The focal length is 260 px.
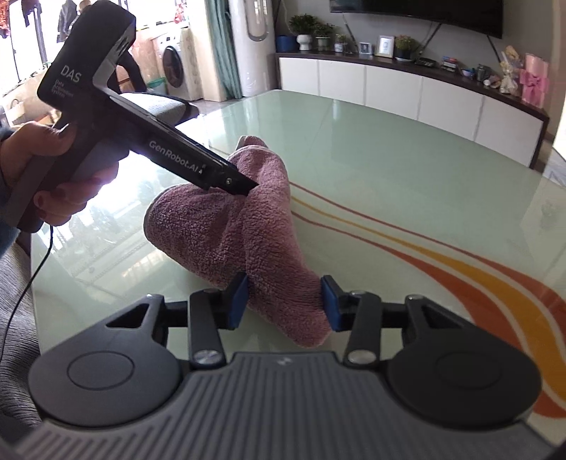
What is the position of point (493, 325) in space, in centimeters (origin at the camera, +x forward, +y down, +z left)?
(14.9, 8.6, -16.8)

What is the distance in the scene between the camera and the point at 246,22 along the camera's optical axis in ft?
5.36

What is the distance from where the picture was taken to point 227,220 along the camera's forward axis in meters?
0.16

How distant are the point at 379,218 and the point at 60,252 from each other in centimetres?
40.3

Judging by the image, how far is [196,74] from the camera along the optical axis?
2.21 m

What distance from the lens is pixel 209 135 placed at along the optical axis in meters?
0.46

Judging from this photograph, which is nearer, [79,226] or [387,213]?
[387,213]

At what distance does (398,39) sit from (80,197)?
1872 millimetres

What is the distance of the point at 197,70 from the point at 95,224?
2434mm

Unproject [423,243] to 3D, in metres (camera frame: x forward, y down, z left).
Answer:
(0.224, 0.022, -0.131)

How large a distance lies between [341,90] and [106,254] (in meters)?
1.73

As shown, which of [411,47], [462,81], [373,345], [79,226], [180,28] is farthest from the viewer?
[180,28]

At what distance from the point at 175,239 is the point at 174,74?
2874 millimetres

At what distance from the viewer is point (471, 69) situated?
1.12 meters

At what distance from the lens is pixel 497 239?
0.21 metres

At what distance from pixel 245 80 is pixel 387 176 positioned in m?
2.09

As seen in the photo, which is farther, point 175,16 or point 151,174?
point 175,16

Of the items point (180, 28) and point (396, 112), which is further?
point (180, 28)

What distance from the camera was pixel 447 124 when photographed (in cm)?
121.3

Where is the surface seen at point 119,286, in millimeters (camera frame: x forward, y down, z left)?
(214, 66, 162)

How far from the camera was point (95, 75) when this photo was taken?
10.3cm

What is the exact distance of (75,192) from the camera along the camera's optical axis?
12.8 centimetres

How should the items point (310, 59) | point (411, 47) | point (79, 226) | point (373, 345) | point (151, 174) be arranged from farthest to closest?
point (310, 59) > point (411, 47) > point (151, 174) > point (79, 226) > point (373, 345)
